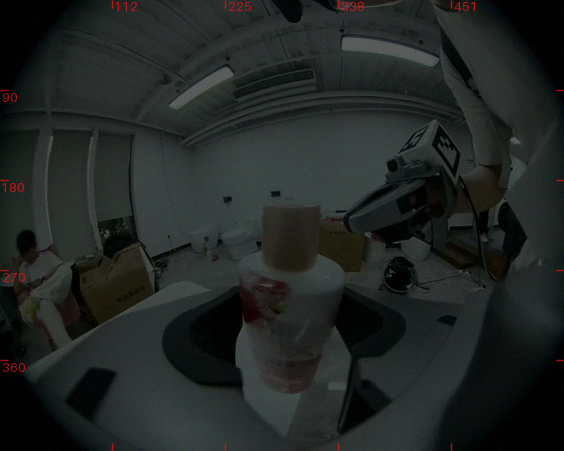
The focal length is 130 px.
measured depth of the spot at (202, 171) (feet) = 9.2
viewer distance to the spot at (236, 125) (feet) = 7.4
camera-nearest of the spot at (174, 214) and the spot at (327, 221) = spot at (327, 221)
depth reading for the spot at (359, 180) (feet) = 6.6
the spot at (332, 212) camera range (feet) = 6.7
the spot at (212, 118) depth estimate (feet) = 6.9
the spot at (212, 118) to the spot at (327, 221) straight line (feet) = 9.7
